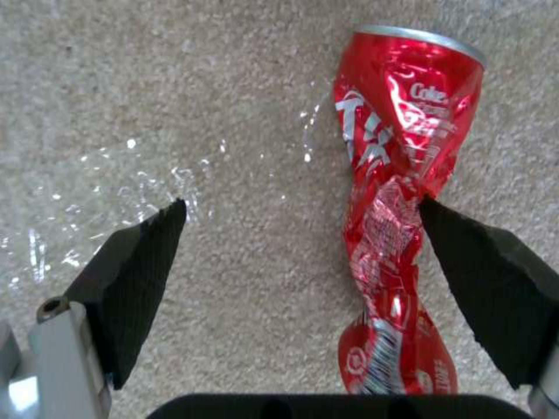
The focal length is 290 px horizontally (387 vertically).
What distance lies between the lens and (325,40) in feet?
0.426

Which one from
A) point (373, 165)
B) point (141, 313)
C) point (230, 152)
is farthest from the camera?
point (230, 152)

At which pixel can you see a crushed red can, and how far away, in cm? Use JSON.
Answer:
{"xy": [402, 192], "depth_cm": 10.5}

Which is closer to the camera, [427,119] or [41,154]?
[427,119]

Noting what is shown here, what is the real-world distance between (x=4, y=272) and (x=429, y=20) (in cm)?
22.3

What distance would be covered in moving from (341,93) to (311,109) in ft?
0.053

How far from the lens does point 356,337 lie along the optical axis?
116 millimetres

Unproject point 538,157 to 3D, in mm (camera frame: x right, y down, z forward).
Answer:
(135, -21, 147)

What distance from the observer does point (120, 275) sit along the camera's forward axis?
0.255 ft

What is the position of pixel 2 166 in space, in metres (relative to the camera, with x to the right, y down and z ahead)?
(-0.127, -0.015, 0.130)

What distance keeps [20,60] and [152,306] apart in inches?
4.15

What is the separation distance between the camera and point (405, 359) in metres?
0.103

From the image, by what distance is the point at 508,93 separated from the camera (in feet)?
0.462

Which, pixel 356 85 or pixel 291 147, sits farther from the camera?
pixel 291 147

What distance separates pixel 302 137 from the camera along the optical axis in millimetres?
137

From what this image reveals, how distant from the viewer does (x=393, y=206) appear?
10.6 centimetres

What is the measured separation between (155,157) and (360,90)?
95 millimetres

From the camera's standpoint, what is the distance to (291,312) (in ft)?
0.496
